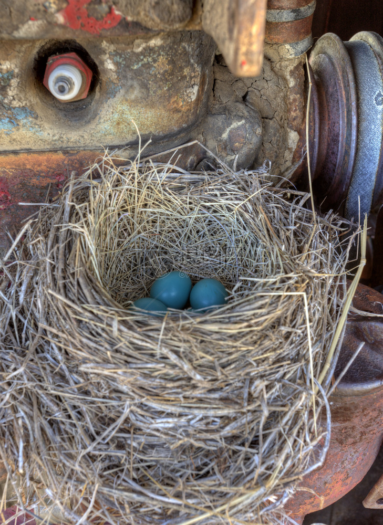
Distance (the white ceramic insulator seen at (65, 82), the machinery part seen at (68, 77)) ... 0.3 cm
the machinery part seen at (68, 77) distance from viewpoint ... 31.9 cm
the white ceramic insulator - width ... 1.9 cm
